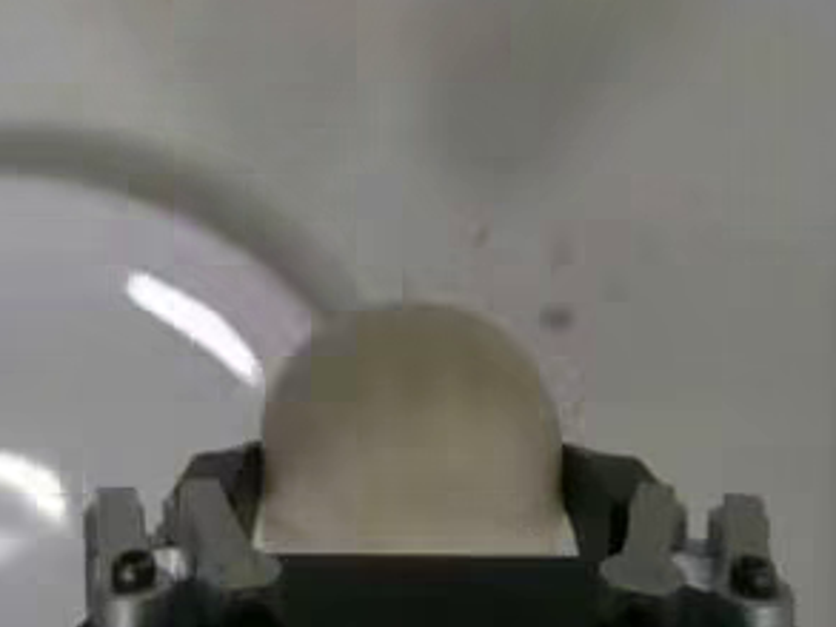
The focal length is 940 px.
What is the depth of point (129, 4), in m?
0.39
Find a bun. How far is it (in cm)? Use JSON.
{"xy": [409, 431], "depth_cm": 22.3}
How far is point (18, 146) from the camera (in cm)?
37.3
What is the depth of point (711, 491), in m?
0.43
